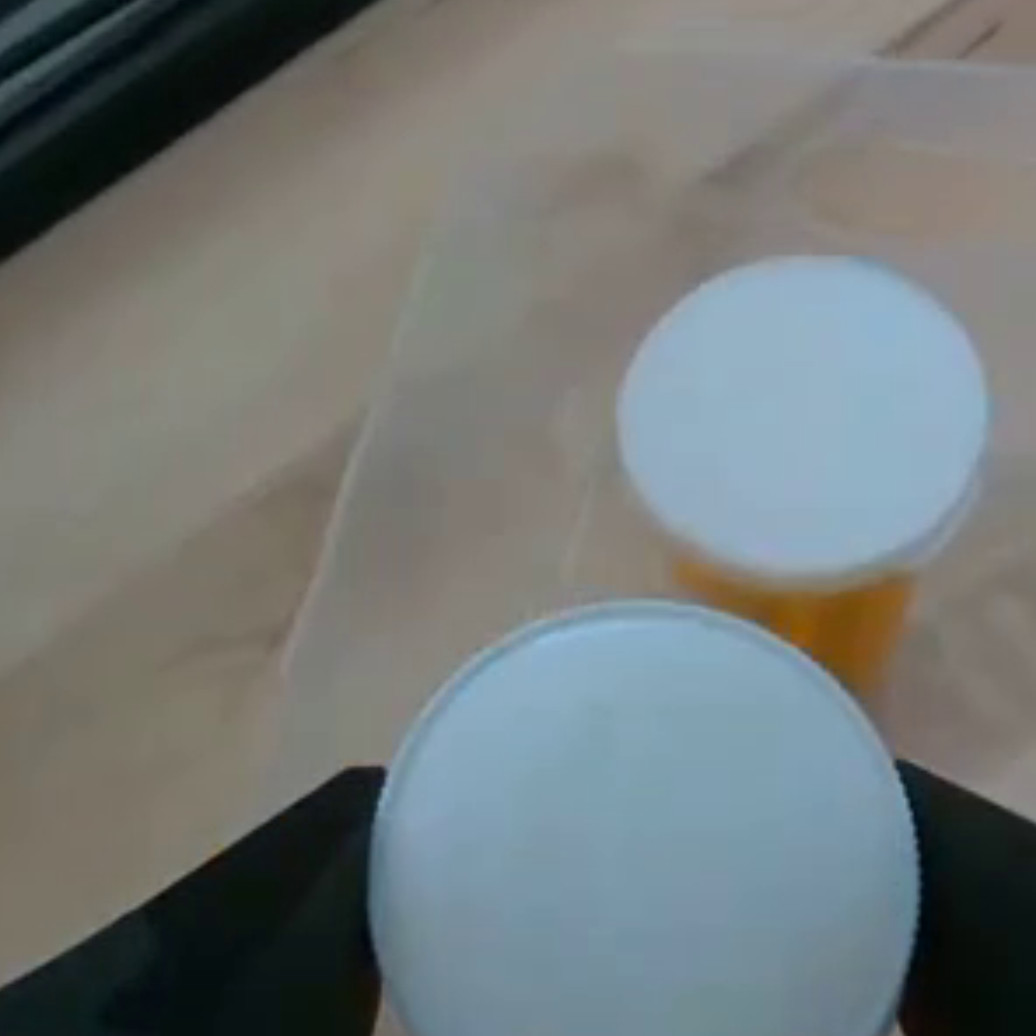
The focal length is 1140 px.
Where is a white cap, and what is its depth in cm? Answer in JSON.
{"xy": [649, 834], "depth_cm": 8.8}
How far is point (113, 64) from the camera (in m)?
0.262
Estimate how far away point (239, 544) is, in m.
0.230
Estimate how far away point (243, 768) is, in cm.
21.4
